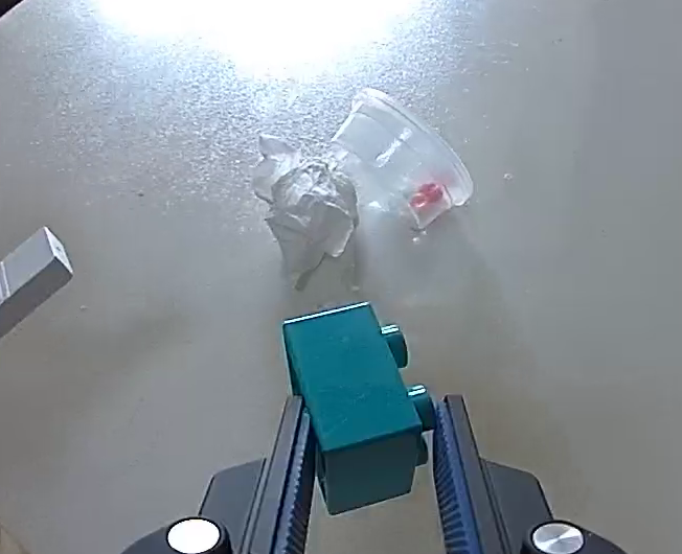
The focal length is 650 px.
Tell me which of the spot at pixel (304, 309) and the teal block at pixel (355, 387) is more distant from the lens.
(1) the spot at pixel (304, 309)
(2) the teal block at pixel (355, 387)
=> (1)
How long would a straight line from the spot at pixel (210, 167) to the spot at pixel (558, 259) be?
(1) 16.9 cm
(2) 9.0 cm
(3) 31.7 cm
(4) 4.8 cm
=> (1)
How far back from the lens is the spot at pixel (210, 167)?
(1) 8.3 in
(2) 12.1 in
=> (2)
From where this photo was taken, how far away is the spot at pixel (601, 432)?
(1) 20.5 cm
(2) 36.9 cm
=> (1)
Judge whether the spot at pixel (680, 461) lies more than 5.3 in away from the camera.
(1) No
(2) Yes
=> (2)
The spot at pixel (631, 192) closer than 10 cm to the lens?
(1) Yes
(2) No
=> (2)
